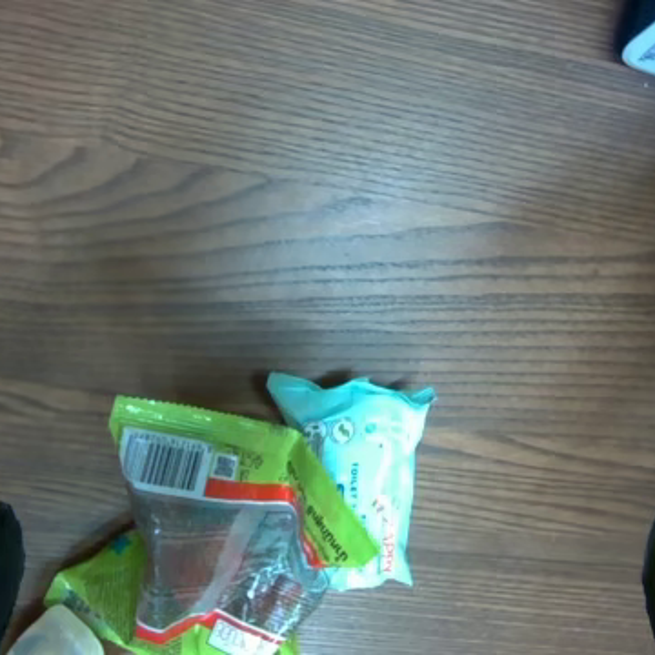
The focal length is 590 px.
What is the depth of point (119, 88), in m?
0.29
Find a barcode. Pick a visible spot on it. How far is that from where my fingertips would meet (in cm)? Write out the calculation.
Where the fingertips would meet: pixel (318, 538), depth ≈ 9.5 cm
Barcode: pixel (166, 461), depth ≈ 24.5 cm
Forward = object depth − fingertip depth = 24.5 − 9.5 = 15.0 cm
Right of the fingertips ≈ -6.5 cm
Down from the fingertips ≈ 2.1 cm
Total distance = √(forward² + right² + down²) = √(15.0² + (-6.5)² + 2.1²) = 16.5 cm
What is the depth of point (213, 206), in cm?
30.6
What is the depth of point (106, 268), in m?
0.30
